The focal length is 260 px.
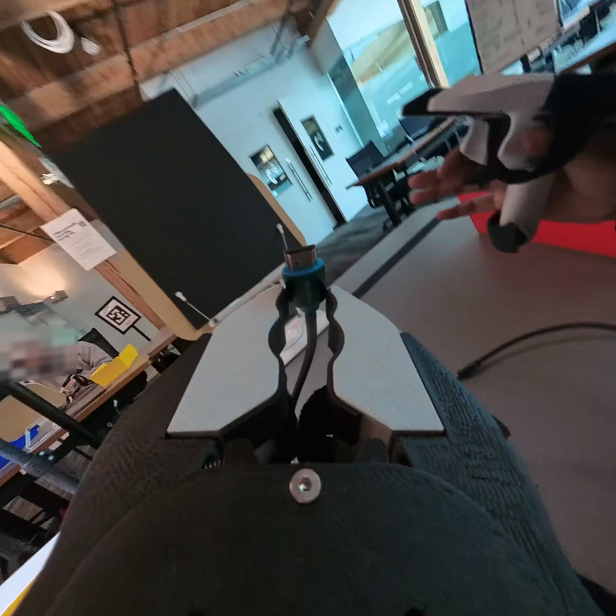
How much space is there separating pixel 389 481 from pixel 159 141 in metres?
0.69

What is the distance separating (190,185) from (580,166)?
582 mm

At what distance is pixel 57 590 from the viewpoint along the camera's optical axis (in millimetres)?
41

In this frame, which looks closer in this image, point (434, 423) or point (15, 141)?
point (434, 423)

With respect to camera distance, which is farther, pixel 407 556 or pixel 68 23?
pixel 68 23

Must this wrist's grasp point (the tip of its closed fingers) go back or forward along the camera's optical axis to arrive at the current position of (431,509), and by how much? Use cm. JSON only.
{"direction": "back", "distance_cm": 9.7}

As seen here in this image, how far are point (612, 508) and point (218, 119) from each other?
17.806 ft

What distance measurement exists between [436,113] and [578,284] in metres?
0.30

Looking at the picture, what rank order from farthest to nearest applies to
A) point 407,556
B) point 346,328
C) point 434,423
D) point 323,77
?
point 323,77 → point 346,328 → point 434,423 → point 407,556

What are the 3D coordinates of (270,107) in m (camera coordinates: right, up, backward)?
(-0.659, 3.539, -4.558)

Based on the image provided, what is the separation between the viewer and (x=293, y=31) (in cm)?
449.2

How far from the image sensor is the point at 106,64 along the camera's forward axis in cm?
309.1

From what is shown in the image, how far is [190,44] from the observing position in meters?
3.47

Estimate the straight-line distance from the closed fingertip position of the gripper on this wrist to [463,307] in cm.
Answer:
33.4

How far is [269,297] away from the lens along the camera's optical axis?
4.50 inches

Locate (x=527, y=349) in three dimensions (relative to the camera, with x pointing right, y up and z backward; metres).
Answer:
(0.236, -0.045, -0.278)

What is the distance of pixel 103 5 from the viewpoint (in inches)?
101.06

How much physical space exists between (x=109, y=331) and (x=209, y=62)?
421.6 centimetres

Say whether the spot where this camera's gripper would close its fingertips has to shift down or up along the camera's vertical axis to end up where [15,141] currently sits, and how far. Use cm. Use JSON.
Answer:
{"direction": "up", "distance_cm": 154.0}

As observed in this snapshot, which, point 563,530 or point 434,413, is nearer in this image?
point 434,413

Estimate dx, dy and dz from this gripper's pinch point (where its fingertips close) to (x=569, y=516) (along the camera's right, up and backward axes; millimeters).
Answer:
(174, -148, -28)

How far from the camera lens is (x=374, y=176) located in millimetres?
2326

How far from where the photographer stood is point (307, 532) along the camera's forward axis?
0.04 meters

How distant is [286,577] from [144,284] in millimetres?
569

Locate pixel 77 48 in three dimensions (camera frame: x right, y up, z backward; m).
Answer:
(-2.474, 2.780, -2.770)

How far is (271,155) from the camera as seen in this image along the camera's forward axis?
15.311ft

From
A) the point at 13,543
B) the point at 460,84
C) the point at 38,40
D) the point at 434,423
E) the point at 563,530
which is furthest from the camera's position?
the point at 38,40
